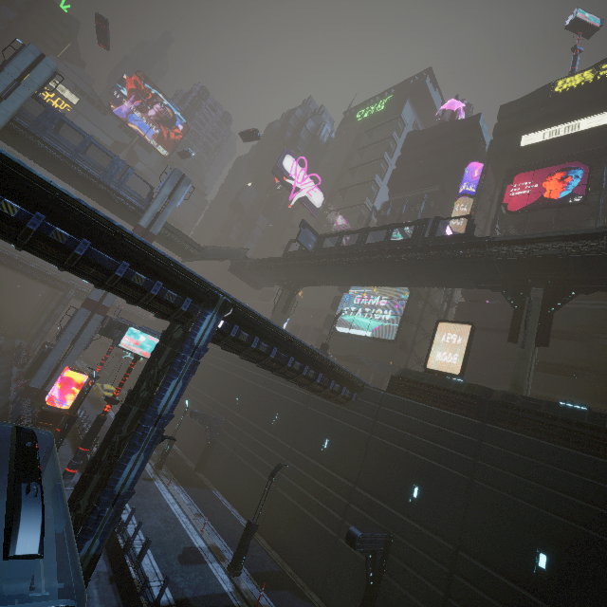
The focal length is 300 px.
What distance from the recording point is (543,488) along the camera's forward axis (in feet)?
43.8

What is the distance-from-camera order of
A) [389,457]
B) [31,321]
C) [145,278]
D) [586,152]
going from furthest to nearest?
[31,321] > [586,152] > [389,457] > [145,278]

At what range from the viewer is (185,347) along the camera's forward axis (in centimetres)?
1270

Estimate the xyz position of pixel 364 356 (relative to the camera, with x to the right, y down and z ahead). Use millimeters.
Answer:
(7489, 6444, 37156)

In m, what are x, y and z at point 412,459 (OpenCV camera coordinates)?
(6.17, 8.86, 17.23)

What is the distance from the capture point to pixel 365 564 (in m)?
15.0

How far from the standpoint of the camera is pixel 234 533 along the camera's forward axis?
19.9 meters

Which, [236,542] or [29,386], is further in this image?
[29,386]

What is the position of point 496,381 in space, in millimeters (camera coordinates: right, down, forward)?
(16465, 6675, 25891)

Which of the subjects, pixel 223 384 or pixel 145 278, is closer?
pixel 145 278

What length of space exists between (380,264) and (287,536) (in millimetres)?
22109

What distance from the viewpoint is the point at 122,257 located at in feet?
36.4

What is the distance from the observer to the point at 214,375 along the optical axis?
34625 mm

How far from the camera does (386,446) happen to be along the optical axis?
60.7 feet

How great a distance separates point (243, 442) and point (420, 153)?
47510 mm

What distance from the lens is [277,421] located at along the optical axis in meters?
25.3

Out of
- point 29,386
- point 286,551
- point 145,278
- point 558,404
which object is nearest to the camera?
point 145,278

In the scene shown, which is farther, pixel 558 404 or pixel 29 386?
pixel 29 386

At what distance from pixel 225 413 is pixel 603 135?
47.7m

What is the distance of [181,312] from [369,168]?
61898 millimetres

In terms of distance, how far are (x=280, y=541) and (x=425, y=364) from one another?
1525 cm

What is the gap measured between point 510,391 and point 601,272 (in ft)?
30.1

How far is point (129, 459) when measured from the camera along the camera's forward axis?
11.5m
